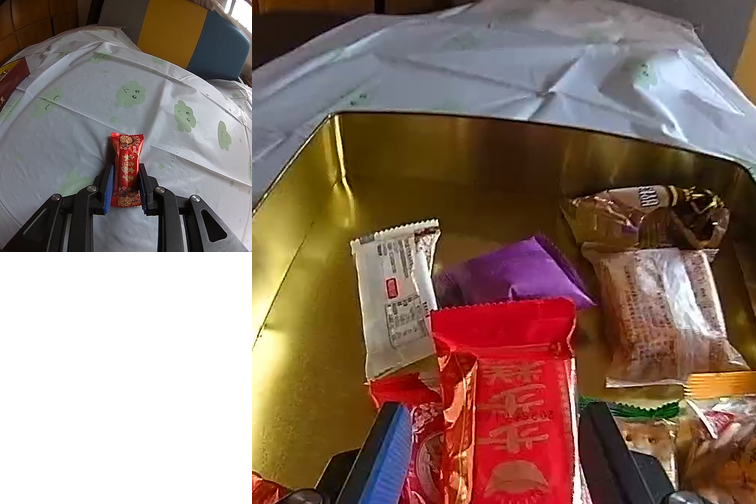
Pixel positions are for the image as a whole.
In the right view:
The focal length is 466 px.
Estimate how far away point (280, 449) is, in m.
0.176
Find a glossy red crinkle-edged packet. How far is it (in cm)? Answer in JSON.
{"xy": [516, 441], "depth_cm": 15.2}
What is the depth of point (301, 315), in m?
0.222
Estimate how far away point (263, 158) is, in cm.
31.6
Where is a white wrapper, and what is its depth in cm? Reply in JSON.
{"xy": [394, 294], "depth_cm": 21.8}
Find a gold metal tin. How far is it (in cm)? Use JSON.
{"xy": [262, 282], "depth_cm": 21.3}
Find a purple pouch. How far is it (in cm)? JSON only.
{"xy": [516, 275], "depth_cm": 21.2}
